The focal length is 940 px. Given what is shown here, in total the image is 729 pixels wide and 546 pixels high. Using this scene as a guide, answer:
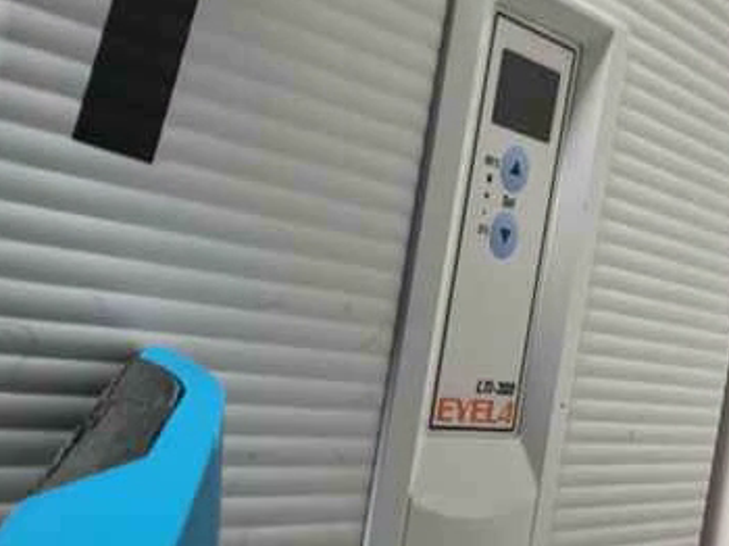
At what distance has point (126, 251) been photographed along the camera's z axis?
5.34 inches

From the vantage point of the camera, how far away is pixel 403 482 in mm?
177

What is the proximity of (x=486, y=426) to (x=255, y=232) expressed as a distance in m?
0.071

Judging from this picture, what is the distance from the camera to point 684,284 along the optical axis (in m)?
0.229

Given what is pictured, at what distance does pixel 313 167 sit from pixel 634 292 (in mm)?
94

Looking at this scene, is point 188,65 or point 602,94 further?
point 602,94

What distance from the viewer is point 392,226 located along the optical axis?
0.556 feet

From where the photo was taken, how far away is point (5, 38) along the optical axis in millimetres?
121

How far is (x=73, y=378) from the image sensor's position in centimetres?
13.0

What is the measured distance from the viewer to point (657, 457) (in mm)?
230

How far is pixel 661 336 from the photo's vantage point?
0.740 ft

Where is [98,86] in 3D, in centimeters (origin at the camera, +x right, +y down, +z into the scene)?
(-3.8, -2.6, 13.1)

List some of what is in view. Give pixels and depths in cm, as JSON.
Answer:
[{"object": "ribbed door", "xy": [280, 257], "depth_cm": 15.4}]

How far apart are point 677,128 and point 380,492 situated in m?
0.108

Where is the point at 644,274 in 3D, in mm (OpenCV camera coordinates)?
(62, 0, 219)

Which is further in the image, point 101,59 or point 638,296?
point 638,296

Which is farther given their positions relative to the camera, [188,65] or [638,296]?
[638,296]

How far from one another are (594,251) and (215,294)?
0.094 m
